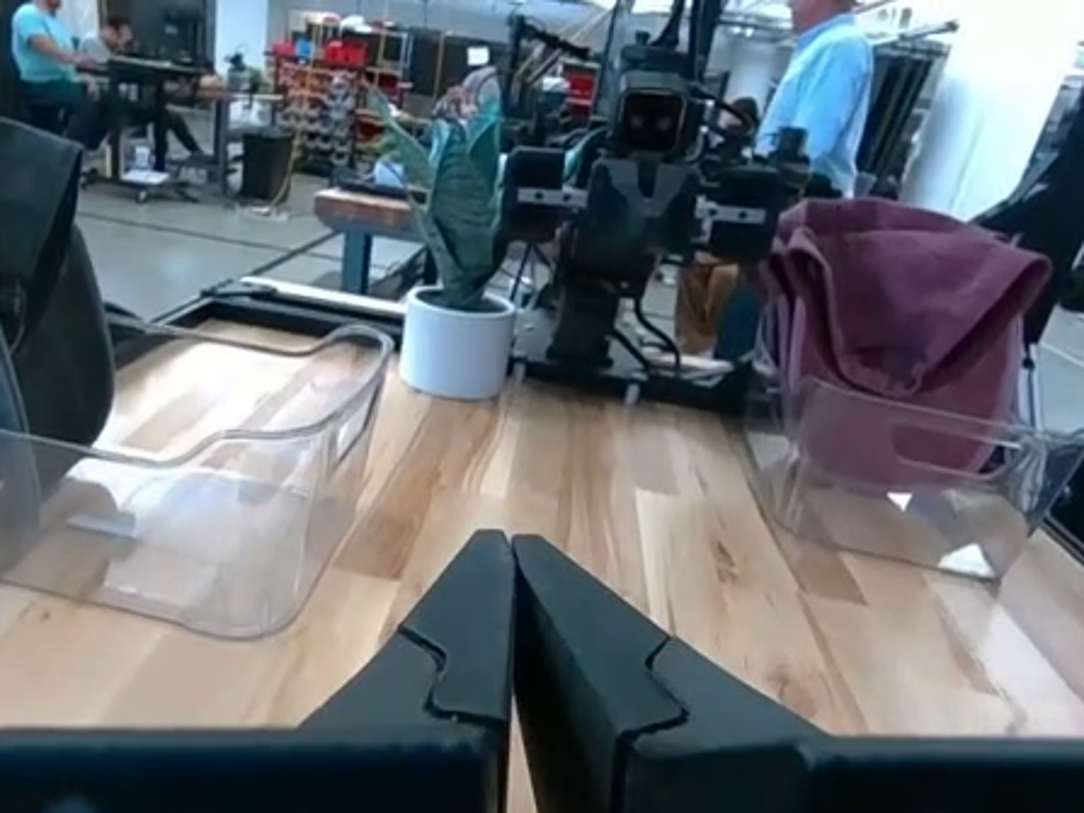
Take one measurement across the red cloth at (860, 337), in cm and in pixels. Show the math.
Real size ≈ 17.9 cm
Edge pixels: (774, 312), (1013, 382)
Size in pixels = √((1013 - 774)² + (382 - 312)²) = 249 px
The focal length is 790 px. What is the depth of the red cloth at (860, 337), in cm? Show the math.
Distance from the camera = focal length × real size / size in pixels = 790 × 17.9 / 249 = 56.8 cm
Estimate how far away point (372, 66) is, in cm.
381.9
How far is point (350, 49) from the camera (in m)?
3.838
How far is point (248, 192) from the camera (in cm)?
429.9
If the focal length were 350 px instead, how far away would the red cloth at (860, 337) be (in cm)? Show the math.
Distance from the camera = focal length × real size / size in pixels = 350 × 17.9 / 249 = 25.2 cm
